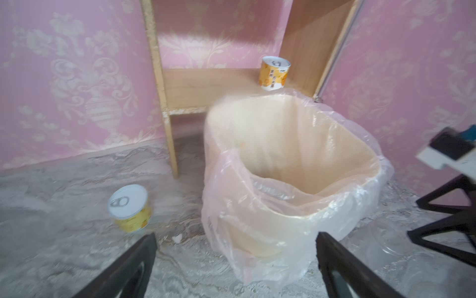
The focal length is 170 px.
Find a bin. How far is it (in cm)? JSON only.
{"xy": [283, 214], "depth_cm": 15.2}
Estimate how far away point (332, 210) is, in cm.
16.0
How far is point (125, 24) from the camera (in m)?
0.384
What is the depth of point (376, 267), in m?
0.382
